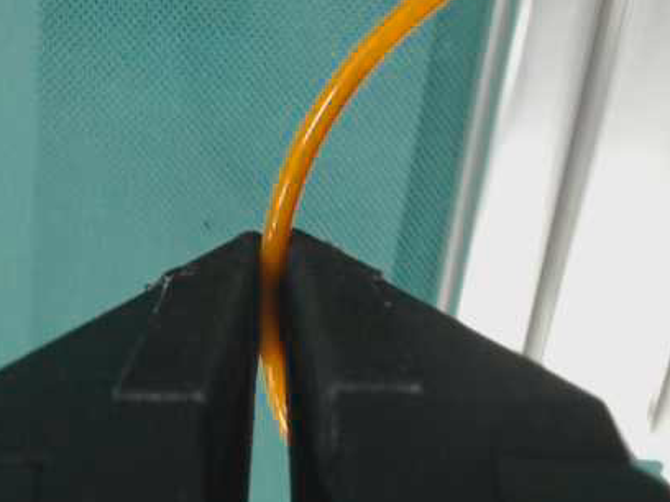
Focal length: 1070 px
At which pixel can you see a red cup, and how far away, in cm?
This photo doesn't show any red cup.

Identify the one closer to the camera: the spot at column 367, row 425 or the spot at column 560, row 327.
The spot at column 367, row 425 and the spot at column 560, row 327 differ in depth, and the closer of them is the spot at column 367, row 425.

How far off is the rail seen at column 608, row 194 from whoever took this picture? (in cm)
Looking through the camera, the rail seen at column 608, row 194 is about 21.0 centimeters away.

